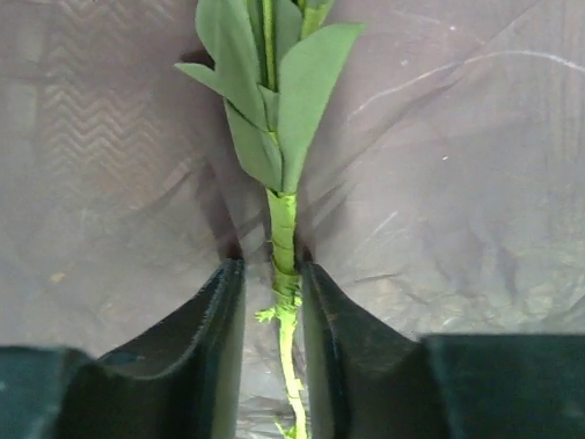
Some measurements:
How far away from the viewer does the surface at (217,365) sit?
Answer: That's 8.4 centimetres.
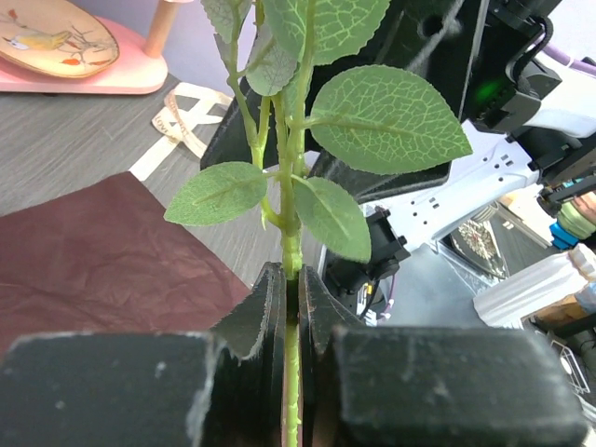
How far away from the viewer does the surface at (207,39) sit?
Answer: That's 69.0 centimetres.
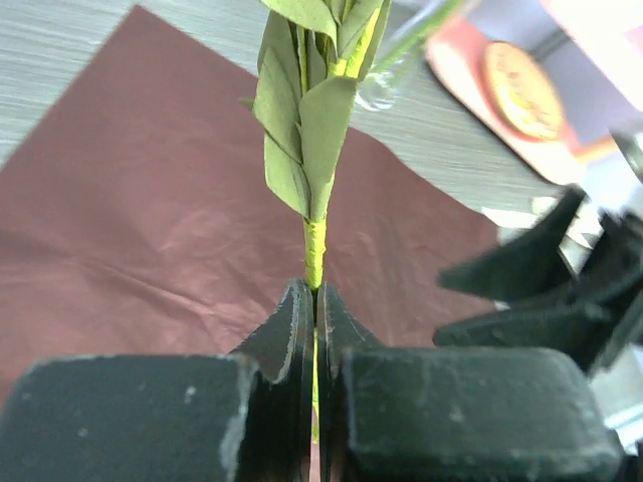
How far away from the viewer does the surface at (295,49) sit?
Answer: That's 10.4 centimetres.
